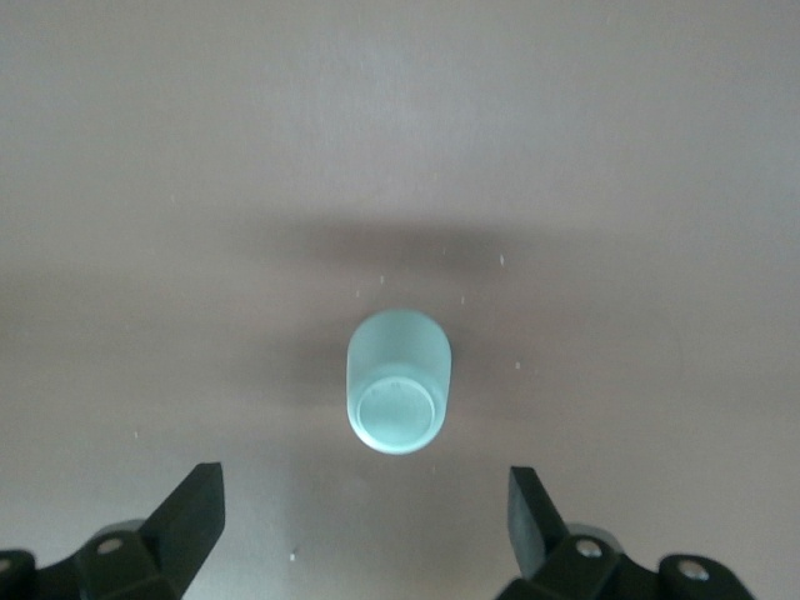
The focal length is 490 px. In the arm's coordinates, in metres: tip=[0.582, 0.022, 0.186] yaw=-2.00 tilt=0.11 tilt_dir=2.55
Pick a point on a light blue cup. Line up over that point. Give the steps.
Light blue cup: pixel (398, 350)
Spot straight below the gripper: (385, 360)
Offset right in the picture ≈ 0.006 m
Offset up in the picture ≈ 0.001 m
Picture right, in the arm's axes = (cos(yaw), sin(yaw)) = (cos(-2.00), sin(-2.00)) = (-0.416, -0.909)
Picture up, in the arm's axes = (-sin(yaw), cos(yaw)) = (0.909, -0.416)
Move = offset right · picture right + offset up · picture up = 0.006 · (-0.416, -0.909) + 0.001 · (0.909, -0.416) = (-0.002, -0.006) m
New position = tip + move = (0.582, 0.022) + (-0.002, -0.006) = (0.580, 0.016) m
Length of the move = √((-0.002)² + (-0.006)²) = 0.006 m
Lined up before the move (within 0.02 m)? 0.006 < 0.02, so yes
